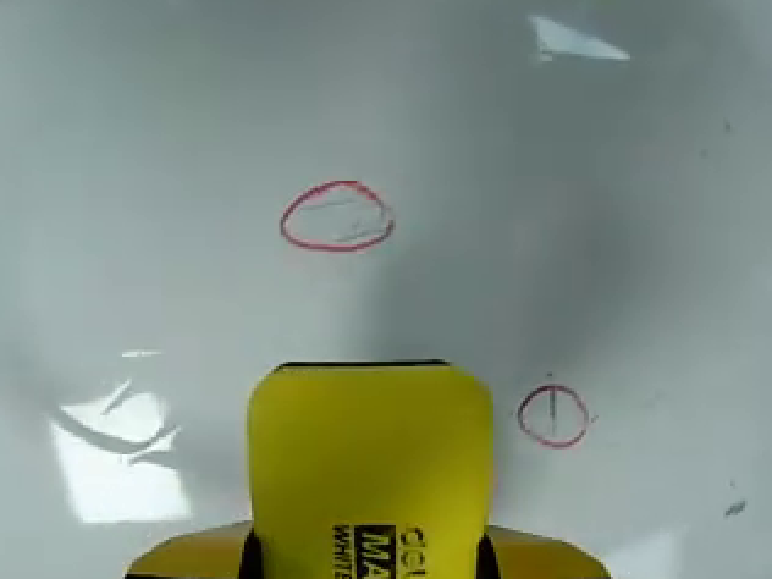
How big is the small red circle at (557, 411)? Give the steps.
Physical size ≈ 2.5 cm
Endpoints: (537, 440), (573, 390)
Size in the image = √((573 − 537)² + (440 − 390)²) = 62 px
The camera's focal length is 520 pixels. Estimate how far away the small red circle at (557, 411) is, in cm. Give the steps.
Distance = focal length × physical size ÷ size in the image = 520 × 2.5 ÷ 62 = 21.0 cm
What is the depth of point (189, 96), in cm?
17.7
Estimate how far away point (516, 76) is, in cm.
18.9
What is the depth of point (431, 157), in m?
0.187
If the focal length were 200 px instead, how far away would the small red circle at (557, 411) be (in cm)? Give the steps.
Distance = focal length × physical size ÷ size in the image = 200 × 2.5 ÷ 62 = 8.1 cm
